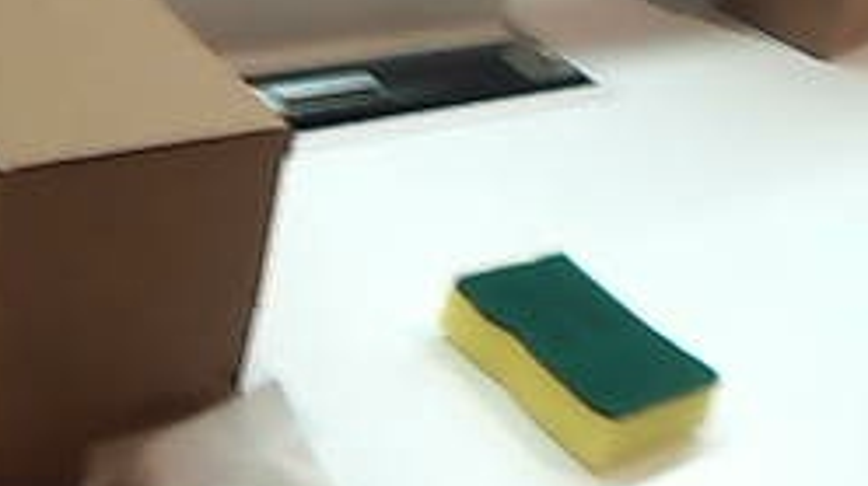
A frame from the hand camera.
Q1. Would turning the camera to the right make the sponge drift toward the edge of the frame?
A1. no

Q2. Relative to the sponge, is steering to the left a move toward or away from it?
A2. away from

